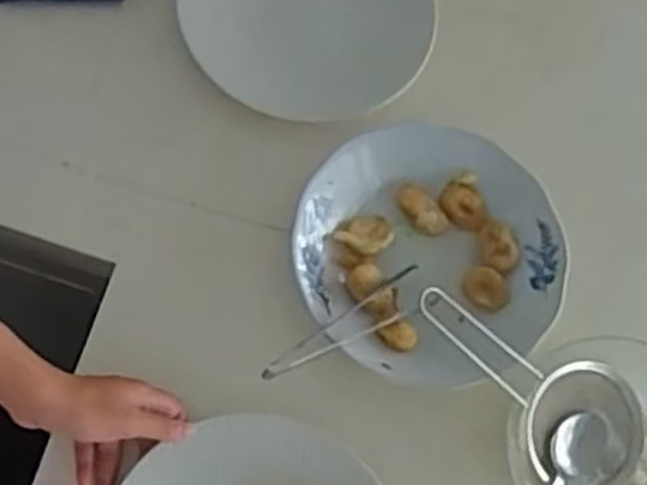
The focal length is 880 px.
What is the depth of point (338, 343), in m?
0.601
